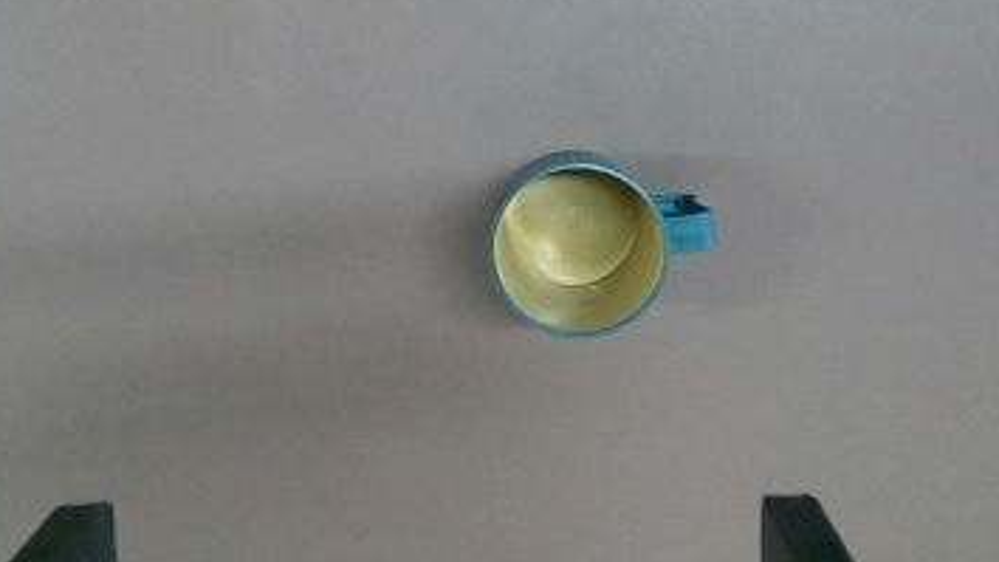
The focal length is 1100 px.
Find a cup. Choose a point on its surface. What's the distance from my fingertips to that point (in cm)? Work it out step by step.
Where the fingertips would meet: pixel (440, 518), depth ≈ 16.4 cm
Cup: pixel (582, 235), depth ≈ 59.4 cm
Ahead = object depth - fingertip depth = 59.4 - 16.4 = 43.0 cm
Right of the fingertips ≈ 4.9 cm
Down from the fingertips ≈ 0.3 cm
Straight-line distance = √(ahead² + right² + down²) = √(43.0² + 4.9² + 0.3²) = 43.3 cm
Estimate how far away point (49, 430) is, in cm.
61.1
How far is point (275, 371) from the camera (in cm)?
60.7
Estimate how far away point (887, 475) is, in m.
0.604
